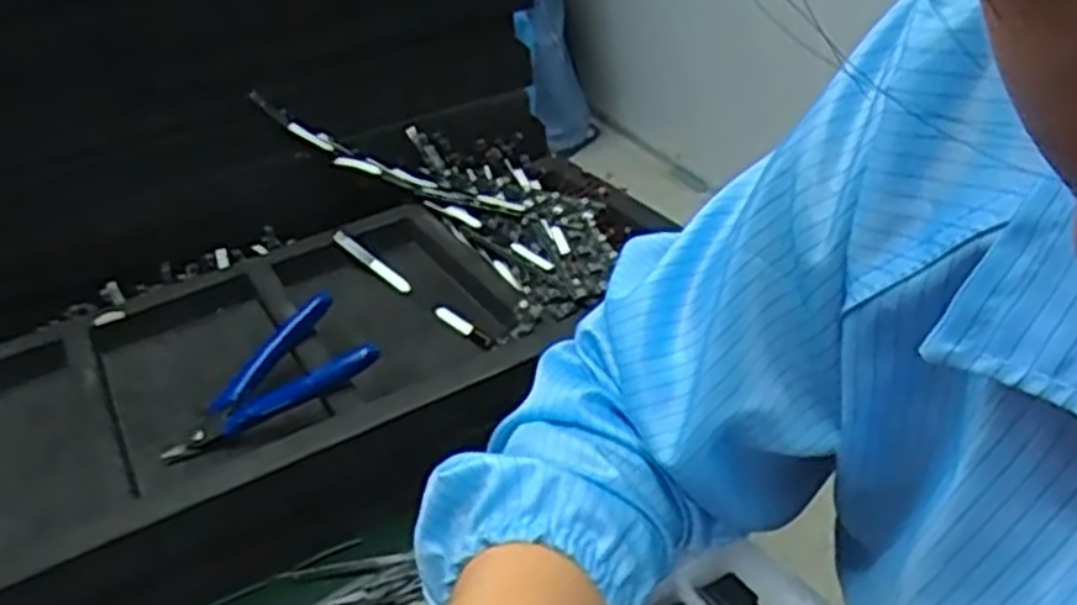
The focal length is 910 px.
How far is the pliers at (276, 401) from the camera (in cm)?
48.4
